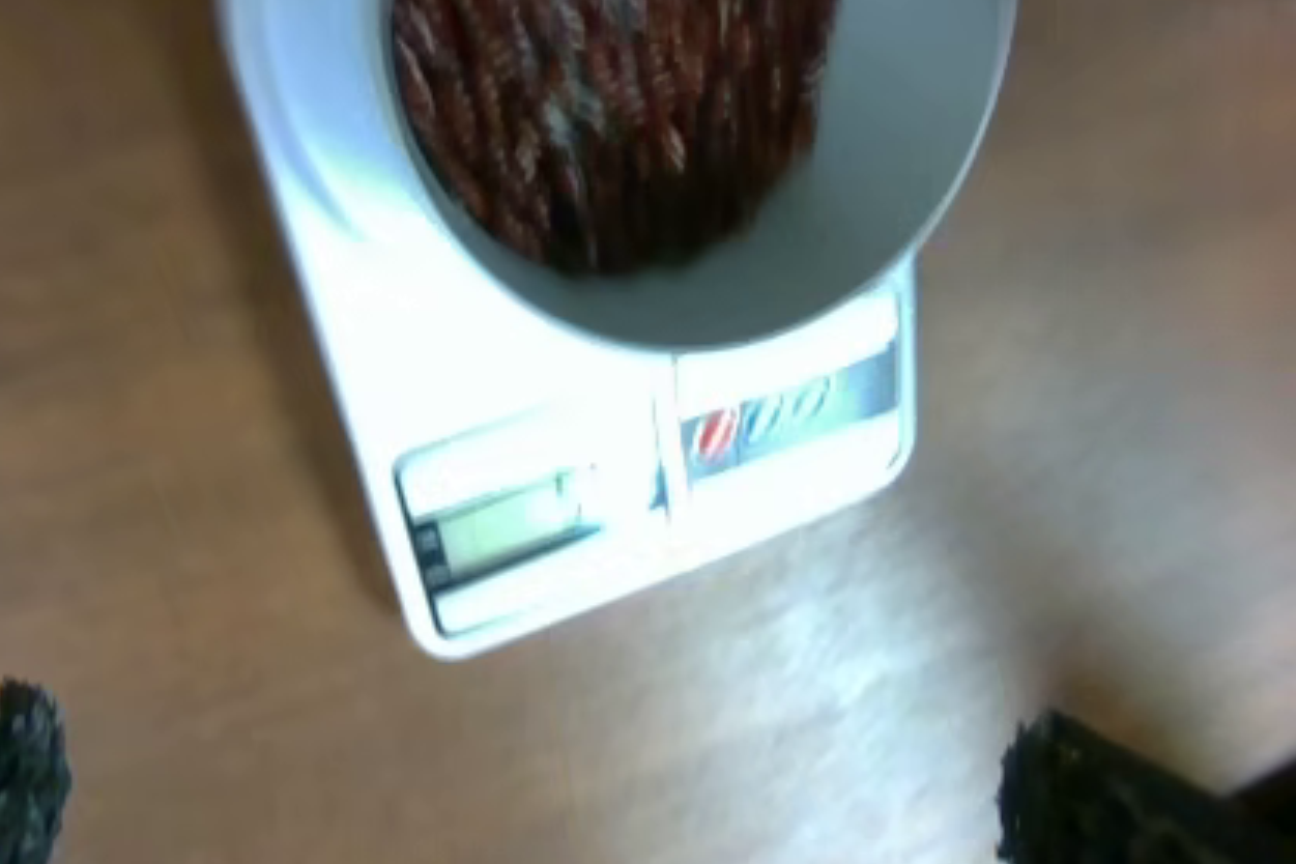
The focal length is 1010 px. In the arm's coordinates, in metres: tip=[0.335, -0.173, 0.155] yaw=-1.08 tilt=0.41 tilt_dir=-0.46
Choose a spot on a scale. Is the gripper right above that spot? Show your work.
Scale: pixel (582, 464)
Spot straight below the gripper: (336, 419)
Gap right in the image ≈ 0.061 m
Gap up in the image ≈ -0.017 m
Image right, in the arm's axes = (cos(yaw), sin(yaw)) = (cos(-1.08), sin(-1.08)) = (0.471, -0.882)
Image up, in the arm's axes = (-sin(yaw), cos(yaw)) = (0.882, 0.471)
Move = gap right · image right + gap up · image up = 0.061 · (0.471, -0.882) + (-0.017) · (0.882, 0.471) = (0.014, -0.062) m
Target = tip + move = (0.335, -0.173) + (0.014, -0.062) = (0.349, -0.235) m
Distance to move = √(0.014² + (-0.062)²) = 0.064 m
Lined up (within 0.02 m)? 0.064 ≥ 0.02, so no
